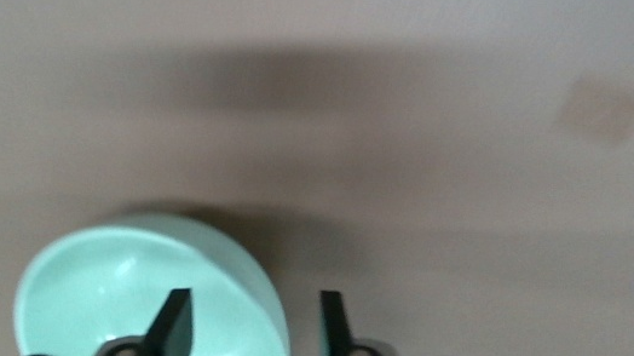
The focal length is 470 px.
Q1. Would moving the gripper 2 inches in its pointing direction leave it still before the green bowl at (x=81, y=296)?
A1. yes

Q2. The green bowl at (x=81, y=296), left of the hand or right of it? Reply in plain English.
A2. Compared with the jaws, the green bowl at (x=81, y=296) is off to the left.

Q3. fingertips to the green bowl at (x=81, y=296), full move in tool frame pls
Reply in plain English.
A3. Measured from the fingertips in gripper coordinates, the green bowl at (x=81, y=296) lies 4.0 inches left, 1.2 inches down and 3.4 inches forward.

